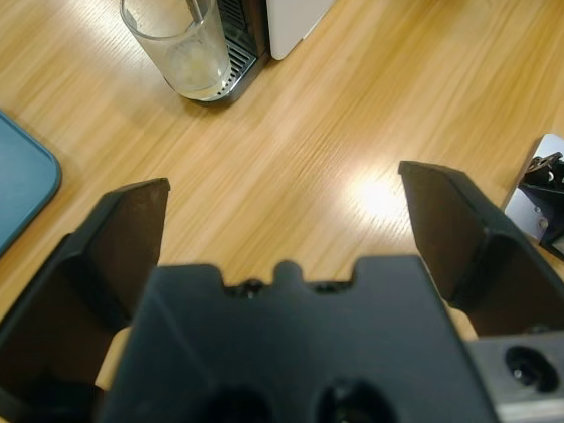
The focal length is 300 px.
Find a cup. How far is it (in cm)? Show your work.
Position in the image: (188, 50)
Edges: (139, 42), (220, 24)
Size in pixels = sqrt((220 - 139)^2 + (42 - 24)^2) = 83 px
True size ≈ 6.4 cm
Depth = focal length * true size / size in pixels = 300 * 6.4 / 83 = 23.1 cm
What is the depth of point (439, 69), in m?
0.329
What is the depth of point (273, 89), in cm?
32.7
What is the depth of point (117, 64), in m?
0.338
